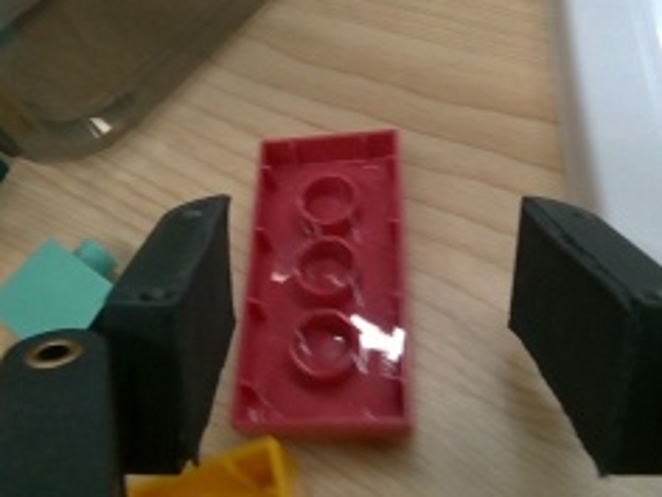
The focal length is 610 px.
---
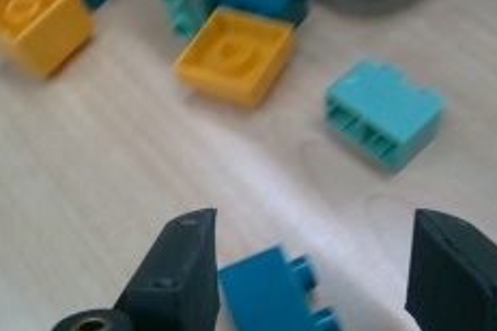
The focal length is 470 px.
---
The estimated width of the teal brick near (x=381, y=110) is 3.3 cm.
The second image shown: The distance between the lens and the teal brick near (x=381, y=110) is 13.9 cm.
